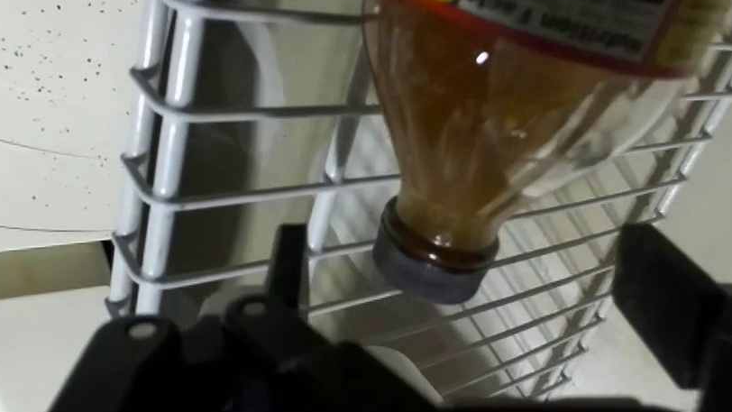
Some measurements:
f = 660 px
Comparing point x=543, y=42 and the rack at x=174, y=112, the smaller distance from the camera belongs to point x=543, y=42.
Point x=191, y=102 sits 0.153 m from the camera.
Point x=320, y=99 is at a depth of 0.180 m.
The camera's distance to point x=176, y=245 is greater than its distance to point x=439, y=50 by 0.049 m.
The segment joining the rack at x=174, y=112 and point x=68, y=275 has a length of 0.348 m.
